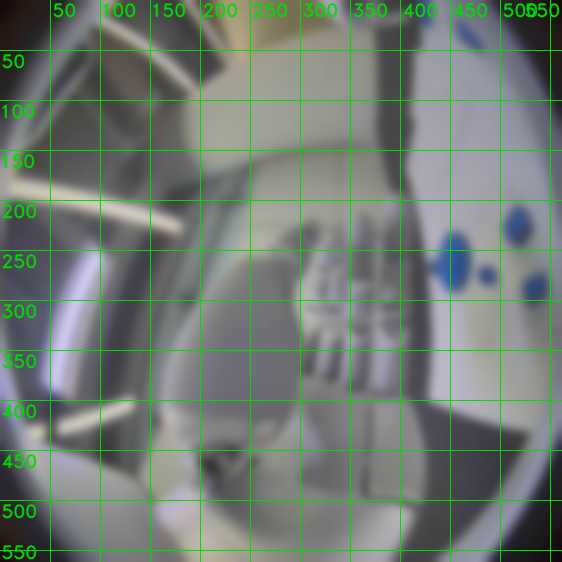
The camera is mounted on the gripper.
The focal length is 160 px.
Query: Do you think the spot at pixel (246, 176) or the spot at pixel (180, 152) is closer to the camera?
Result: the spot at pixel (180, 152)
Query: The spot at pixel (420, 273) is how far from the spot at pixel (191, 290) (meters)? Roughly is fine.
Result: 2.0 meters
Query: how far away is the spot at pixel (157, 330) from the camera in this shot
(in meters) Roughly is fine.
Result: 1.5 meters
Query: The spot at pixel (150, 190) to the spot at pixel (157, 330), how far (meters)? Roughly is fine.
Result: 1.4 meters
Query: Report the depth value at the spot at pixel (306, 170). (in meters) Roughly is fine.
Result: 1.3 meters
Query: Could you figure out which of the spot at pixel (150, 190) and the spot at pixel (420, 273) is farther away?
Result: the spot at pixel (150, 190)
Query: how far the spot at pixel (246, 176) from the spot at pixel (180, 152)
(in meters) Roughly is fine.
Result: 0.9 meters
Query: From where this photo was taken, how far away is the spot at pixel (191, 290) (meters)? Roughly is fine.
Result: 1.7 meters
